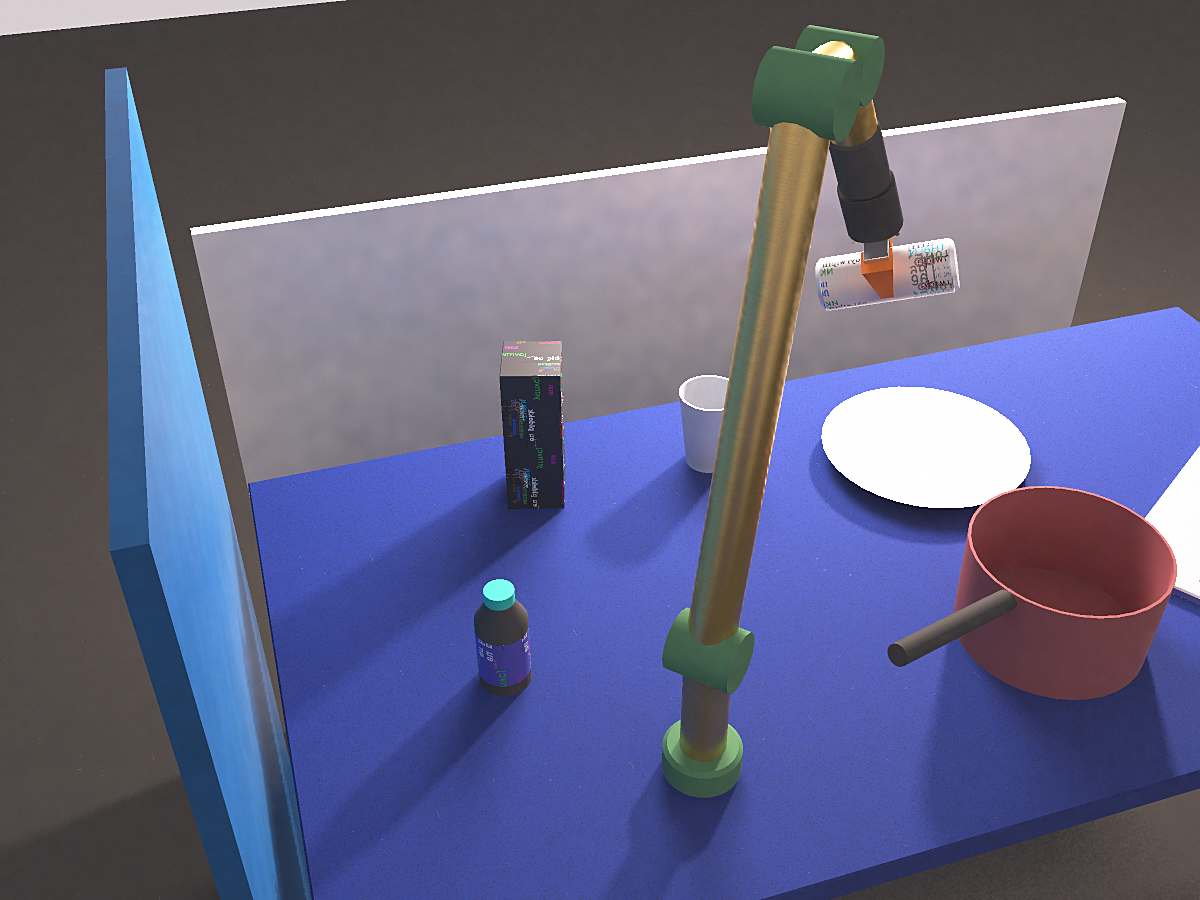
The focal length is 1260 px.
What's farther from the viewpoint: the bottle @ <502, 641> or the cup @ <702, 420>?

the cup

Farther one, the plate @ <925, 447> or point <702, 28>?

point <702, 28>

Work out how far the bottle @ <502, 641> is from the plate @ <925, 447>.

approx. 2.1 feet

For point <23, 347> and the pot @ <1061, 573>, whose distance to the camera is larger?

point <23, 347>

